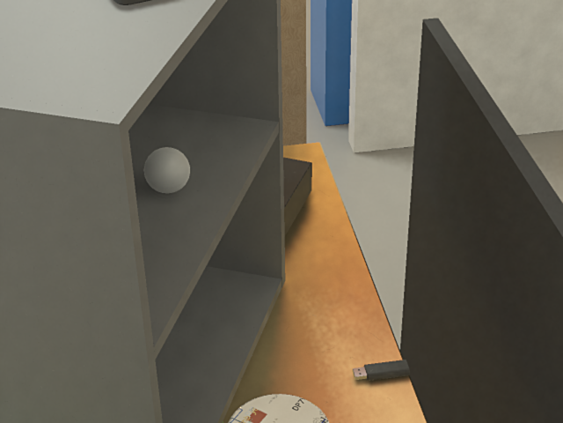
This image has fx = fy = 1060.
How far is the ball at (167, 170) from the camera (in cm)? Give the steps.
Real size: about 3.8 cm
Edge pixels: (167, 147), (167, 192)
Size in the image = 192 - 147 = 45 px
Distance = focal length * real size / size in the image = 1060 * 3.8 / 45 = 89.5 cm
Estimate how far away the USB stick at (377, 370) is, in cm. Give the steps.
Real size: about 5.4 cm
Edge pixels: (353, 374), (408, 367)
Size in the image = sqrt((408 - 353)^2 + (374 - 367)^2) = 55 px
Distance = focal length * real size / size in the image = 1060 * 5.4 / 55 = 104.1 cm
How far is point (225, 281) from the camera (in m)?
1.135
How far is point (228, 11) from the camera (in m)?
0.968
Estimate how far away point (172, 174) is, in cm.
90.2
